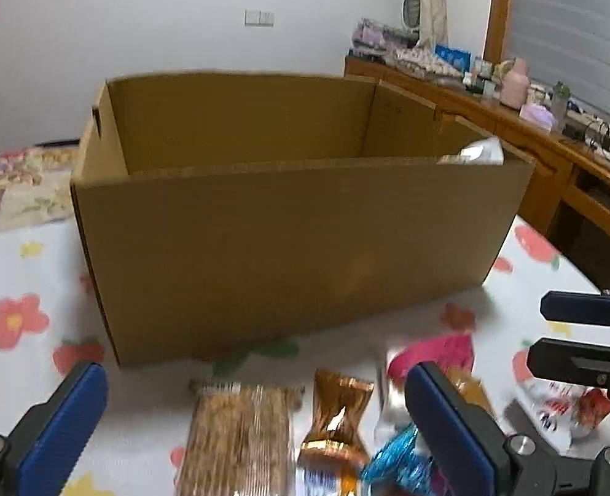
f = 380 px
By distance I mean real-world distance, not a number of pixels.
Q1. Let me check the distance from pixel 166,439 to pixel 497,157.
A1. 29.6 cm

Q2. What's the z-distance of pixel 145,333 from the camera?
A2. 18.6 cm

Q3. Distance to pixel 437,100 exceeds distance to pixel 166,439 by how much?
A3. 143.3 cm

